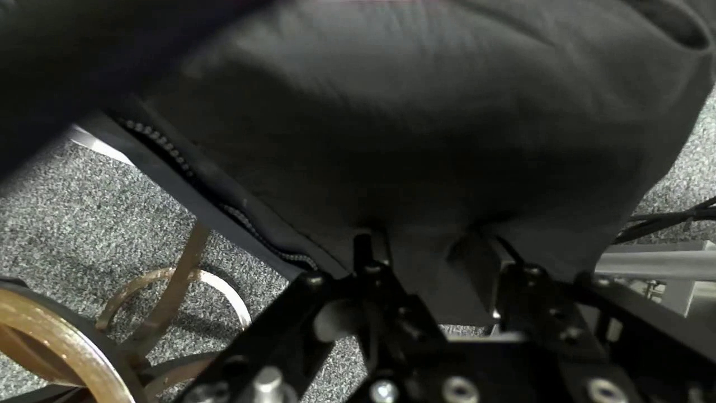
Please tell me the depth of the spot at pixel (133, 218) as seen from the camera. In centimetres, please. 77.3
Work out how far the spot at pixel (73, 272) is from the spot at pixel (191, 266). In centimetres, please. 26.3
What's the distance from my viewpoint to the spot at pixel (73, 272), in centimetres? 74.3
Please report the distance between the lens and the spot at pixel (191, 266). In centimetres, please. 68.0
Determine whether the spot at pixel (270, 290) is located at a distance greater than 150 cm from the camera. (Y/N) N.
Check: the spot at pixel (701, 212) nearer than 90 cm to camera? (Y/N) Y.
